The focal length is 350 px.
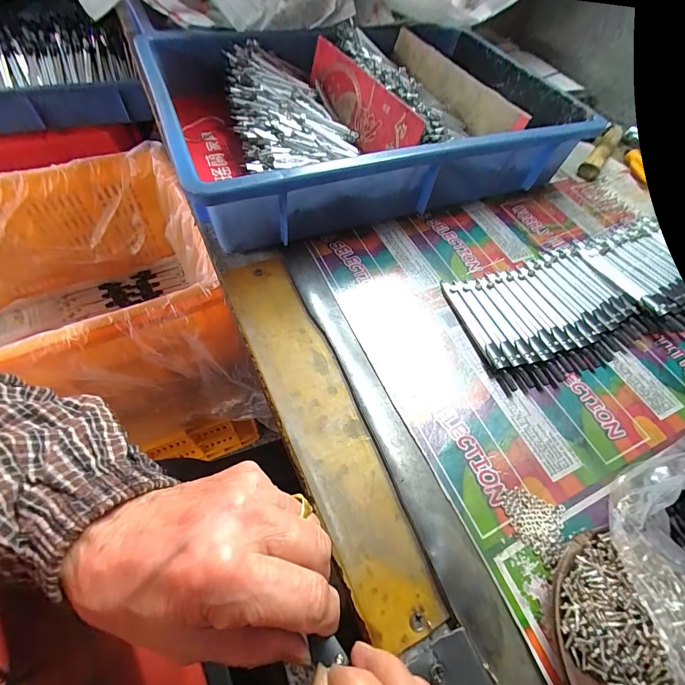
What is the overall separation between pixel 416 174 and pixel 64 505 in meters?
0.340

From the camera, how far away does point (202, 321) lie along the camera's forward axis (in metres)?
0.486

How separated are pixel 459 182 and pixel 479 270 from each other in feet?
0.317

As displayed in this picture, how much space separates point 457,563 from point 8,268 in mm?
810

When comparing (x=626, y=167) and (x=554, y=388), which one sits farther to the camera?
(x=626, y=167)

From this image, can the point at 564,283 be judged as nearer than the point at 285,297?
No

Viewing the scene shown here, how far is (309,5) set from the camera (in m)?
0.393

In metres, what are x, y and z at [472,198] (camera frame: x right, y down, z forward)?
(0.146, -0.163, 0.392)

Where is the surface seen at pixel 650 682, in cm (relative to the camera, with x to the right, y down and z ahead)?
(14.8, 16.4, 16.8)

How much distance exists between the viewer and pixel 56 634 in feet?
0.586

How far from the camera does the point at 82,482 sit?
0.167 m

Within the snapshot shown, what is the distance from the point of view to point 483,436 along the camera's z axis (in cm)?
24.9

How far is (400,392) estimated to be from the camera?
257 mm

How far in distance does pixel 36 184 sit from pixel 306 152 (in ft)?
1.614

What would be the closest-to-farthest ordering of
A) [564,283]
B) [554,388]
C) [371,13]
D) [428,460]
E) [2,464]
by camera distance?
[2,464] < [428,460] < [554,388] < [564,283] < [371,13]

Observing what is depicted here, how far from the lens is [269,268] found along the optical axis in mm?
314

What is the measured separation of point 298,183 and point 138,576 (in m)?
0.254

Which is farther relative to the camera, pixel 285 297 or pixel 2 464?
pixel 285 297

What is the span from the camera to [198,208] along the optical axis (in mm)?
304

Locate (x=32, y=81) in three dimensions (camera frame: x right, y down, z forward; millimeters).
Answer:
(-567, -478, 636)

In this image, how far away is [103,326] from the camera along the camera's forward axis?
405 millimetres

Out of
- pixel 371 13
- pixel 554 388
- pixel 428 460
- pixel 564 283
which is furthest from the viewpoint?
pixel 371 13

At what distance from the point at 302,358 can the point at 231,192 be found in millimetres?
131
